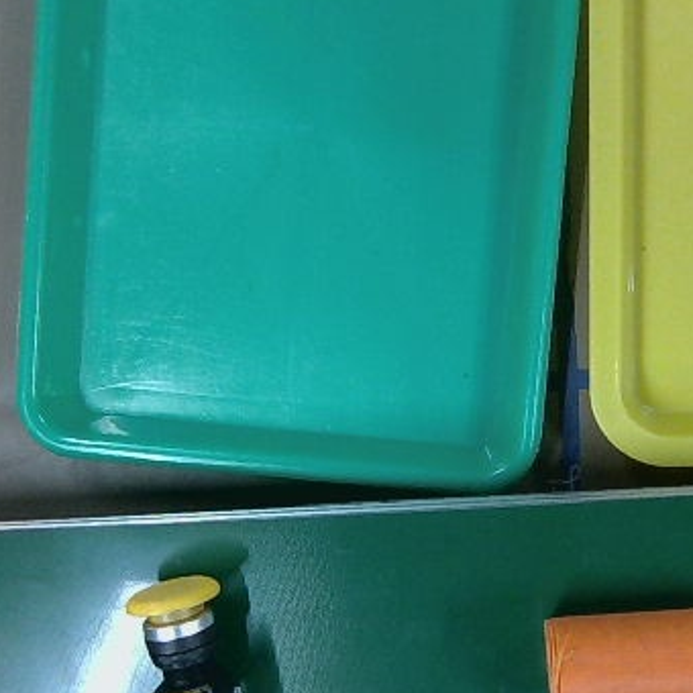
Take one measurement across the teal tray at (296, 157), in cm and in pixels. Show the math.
Physical span ≈ 25.0 cm
Edges: (29, 188), (558, 221)
Span in pixels = √((558 - 29)² + (221 - 188)²) = 530 px
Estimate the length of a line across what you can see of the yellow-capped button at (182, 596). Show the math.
Physical span ≈ 3.9 cm
Edges: (126, 601), (217, 593)
Span in pixels = √((217 - 126)² + (601 - 593)²) = 91 px
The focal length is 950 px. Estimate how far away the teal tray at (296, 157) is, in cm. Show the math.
Depth = focal length · physical span / span in pixels = 950 · 25.0 / 530 = 44.8 cm
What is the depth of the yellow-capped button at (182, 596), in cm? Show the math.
Depth = focal length · physical span / span in pixels = 950 · 3.9 / 91 = 40.7 cm
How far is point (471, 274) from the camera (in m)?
0.46
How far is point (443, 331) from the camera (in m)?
0.47
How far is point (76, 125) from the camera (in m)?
0.46
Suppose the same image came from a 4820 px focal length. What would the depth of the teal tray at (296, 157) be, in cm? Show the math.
Depth = focal length · physical span / span in pixels = 4820 · 25.0 / 530 = 227.4 cm
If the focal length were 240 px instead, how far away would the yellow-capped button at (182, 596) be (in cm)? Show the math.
Depth = focal length · physical span / span in pixels = 240 · 3.9 / 91 = 10.3 cm
